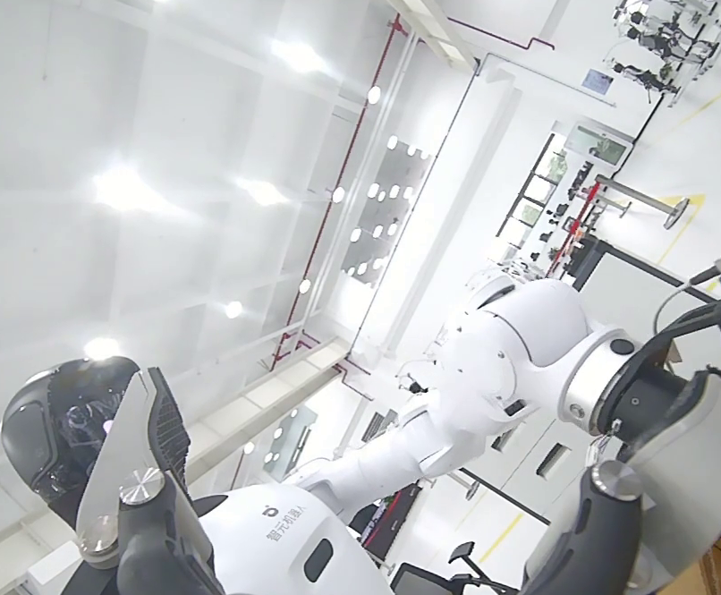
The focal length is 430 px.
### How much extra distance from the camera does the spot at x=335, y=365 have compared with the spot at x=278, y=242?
The gap is 1.64 meters.

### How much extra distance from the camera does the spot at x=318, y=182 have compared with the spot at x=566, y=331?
The gap is 4.61 meters.

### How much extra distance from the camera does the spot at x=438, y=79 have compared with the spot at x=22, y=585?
The gap is 2.01 meters.

